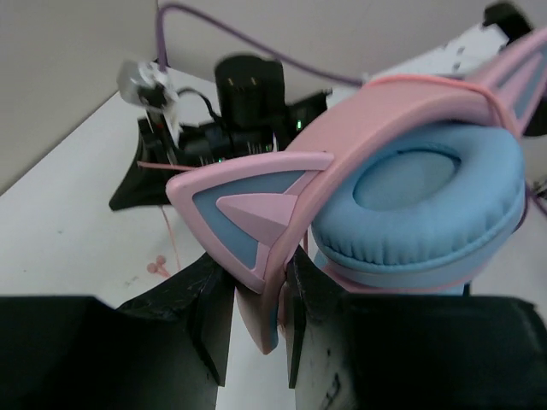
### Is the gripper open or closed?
The gripper is closed on the headphones.

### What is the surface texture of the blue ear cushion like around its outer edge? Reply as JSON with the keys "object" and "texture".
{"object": "blue ear cushion", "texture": "slightly wrinkled"}

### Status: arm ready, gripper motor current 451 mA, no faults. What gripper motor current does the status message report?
451 mA

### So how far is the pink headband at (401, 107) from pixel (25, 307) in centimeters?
11.5

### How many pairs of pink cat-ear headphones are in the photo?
There is one pair of pink cat-ear headphones.

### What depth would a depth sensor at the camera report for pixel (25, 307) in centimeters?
3.4

